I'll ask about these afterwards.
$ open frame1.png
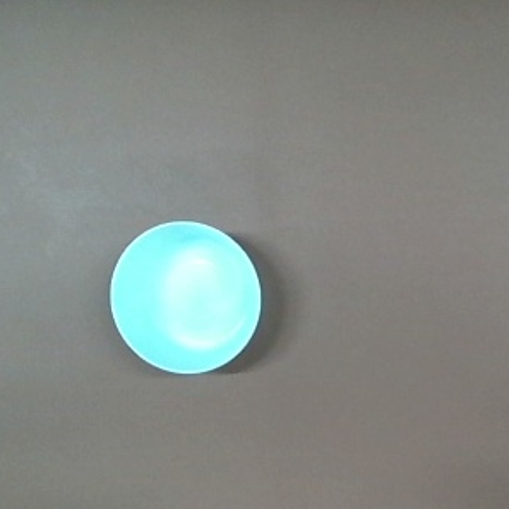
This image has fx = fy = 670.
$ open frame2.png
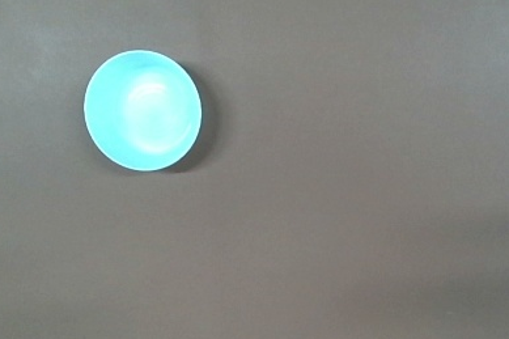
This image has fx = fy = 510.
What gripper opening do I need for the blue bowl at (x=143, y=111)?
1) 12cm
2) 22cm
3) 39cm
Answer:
1)
